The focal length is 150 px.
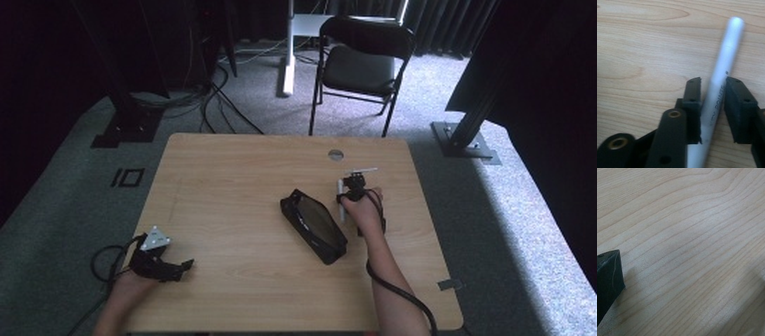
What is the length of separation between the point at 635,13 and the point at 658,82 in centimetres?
7.8

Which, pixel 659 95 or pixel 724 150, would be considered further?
pixel 659 95

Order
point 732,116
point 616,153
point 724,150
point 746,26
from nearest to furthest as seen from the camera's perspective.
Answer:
point 616,153 < point 732,116 < point 724,150 < point 746,26

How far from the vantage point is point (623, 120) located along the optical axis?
4.88 inches

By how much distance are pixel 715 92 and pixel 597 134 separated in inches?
3.87

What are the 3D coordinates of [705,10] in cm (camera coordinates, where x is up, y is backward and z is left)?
(6.6, -13.6, -2.3)

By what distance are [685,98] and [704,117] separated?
0.020m

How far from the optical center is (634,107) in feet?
0.410

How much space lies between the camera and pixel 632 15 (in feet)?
0.506

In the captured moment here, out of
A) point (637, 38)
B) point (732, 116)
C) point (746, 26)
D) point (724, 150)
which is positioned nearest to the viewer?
point (732, 116)

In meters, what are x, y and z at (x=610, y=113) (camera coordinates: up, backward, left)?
(-0.023, -0.129, 0.056)

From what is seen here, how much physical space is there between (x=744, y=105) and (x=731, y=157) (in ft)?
0.160

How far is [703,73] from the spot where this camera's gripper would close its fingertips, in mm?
18

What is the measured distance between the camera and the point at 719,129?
0.320 feet

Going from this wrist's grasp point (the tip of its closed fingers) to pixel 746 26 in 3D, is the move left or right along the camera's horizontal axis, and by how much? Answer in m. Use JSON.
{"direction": "right", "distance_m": 0.033}

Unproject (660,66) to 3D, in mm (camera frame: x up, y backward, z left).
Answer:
(15, -130, 17)

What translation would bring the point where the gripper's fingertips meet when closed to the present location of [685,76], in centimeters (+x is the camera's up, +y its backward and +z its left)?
(1.2, -1.1, 1.8)

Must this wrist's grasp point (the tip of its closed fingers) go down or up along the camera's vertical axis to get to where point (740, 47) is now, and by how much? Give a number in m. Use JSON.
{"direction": "up", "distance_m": 0.035}

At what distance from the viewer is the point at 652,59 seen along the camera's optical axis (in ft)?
0.439

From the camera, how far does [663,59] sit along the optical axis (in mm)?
132

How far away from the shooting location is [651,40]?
0.460 ft

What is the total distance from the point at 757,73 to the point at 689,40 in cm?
6.1

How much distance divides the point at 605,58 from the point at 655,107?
68 mm

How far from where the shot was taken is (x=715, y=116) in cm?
8.8

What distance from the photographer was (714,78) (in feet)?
0.305

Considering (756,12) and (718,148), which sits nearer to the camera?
(718,148)

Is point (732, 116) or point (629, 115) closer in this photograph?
point (732, 116)
